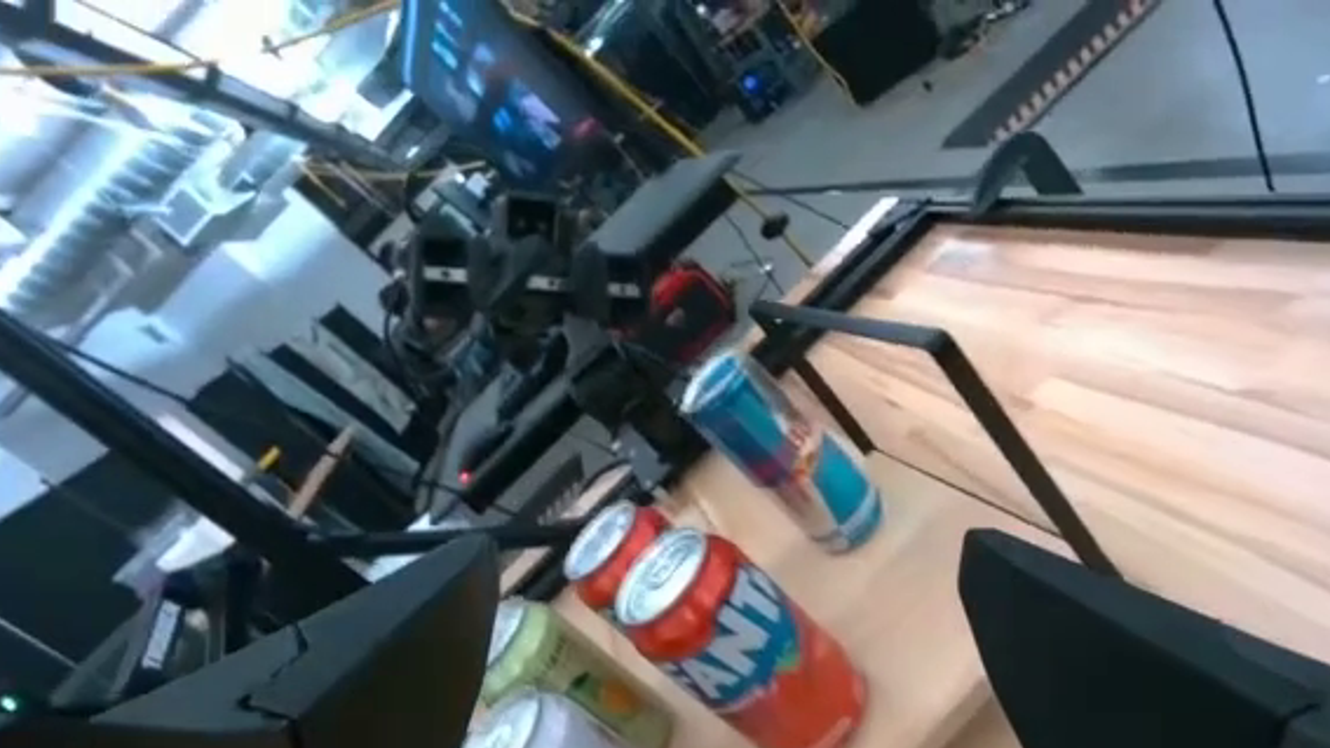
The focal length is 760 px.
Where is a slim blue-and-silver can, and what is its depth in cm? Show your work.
Position in the image: (796, 458)
Endpoints: (700, 369), (874, 530)
Apparent size = √((874 − 700)² + (530 − 369)²) = 237 px
Physical size ≈ 14.1 cm
Depth = focal length × physical size / apparent size = 760 × 14.1 / 237 = 45.2 cm
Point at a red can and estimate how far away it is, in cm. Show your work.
Position in the image: (711, 622)
Endpoints: (638, 558), (851, 732)
Apparent size = √((851 − 638)² + (732 − 558)²) = 275 px
Physical size ≈ 12.7 cm
Depth = focal length × physical size / apparent size = 760 × 12.7 / 275 = 35.1 cm
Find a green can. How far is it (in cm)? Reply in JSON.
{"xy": [545, 657], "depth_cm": 42.2}
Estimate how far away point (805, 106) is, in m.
5.489
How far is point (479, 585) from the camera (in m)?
0.097
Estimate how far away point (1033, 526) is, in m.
0.375
